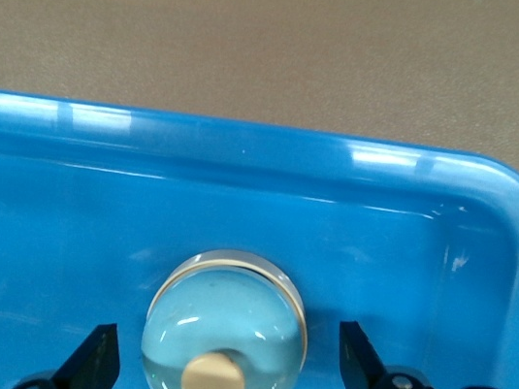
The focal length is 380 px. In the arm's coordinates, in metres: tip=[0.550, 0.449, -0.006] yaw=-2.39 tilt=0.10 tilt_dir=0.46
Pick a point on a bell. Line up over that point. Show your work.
Bell: at (224, 333)
Going straight down, the gripper lands at: (228, 329)
Offset right in the image: about 0.005 m
Offset up in the image: about 0.017 m
Image right, in the arm's axes = (cos(yaw), sin(yaw)) = (cos(-2.39), sin(-2.39)) = (-0.731, -0.683)
Image up, in the arm's axes = (-sin(yaw), cos(yaw)) = (0.683, -0.731)
Move = offset right * image right + offset up * image up = 0.005 * (-0.731, -0.683) + 0.017 * (0.683, -0.731) = (0.008, -0.016) m
New position = tip + move = (0.550, 0.449) + (0.008, -0.016) = (0.558, 0.433) m
Length of the move = sqrt(0.008^2 + (-0.016)^2) = 0.018 m
Lined up before moving (within 0.02 m)? 0.018 < 0.02, so yes
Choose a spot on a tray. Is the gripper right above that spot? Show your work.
Tray: at (232, 143)
Going straight down, the gripper lands at: (228, 329)
Offset right in the image: about 0.008 m
Offset up in the image: about 0.079 m
Image right, in the arm's axes = (cos(yaw), sin(yaw)) = (cos(-2.39), sin(-2.39)) = (-0.731, -0.683)
Image up, in the arm's axes = (-sin(yaw), cos(yaw)) = (0.683, -0.731)
Move = offset right * image right + offset up * image up = 0.008 * (-0.731, -0.683) + 0.079 * (0.683, -0.731) = (0.048, -0.063) m
New position = tip + move = (0.550, 0.449) + (0.048, -0.063) = (0.598, 0.386) m
Length of the move = sqrt(0.048^2 + (-0.063)^2) = 0.079 m
Lined up (within 0.02 m)? 0.079 >= 0.02, so no
